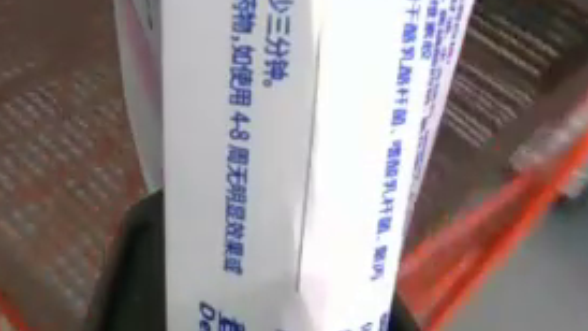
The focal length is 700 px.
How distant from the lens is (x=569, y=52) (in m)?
0.653

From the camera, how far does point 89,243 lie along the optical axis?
455 millimetres

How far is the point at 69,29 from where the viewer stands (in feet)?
1.849

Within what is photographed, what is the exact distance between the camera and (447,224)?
0.493 m

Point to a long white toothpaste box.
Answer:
[299, 138]
